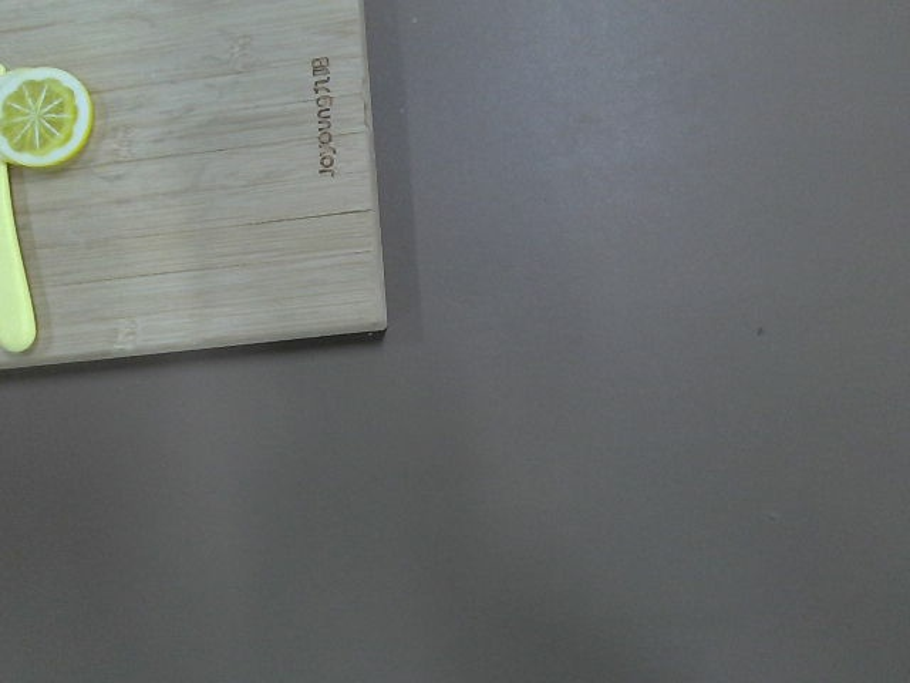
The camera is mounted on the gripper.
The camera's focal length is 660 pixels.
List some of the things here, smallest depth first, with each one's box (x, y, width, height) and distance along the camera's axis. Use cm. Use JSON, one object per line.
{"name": "wooden cutting board", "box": [0, 0, 385, 367], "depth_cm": 36.7}
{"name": "yellow lemon slice", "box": [0, 67, 94, 99], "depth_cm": 37.2}

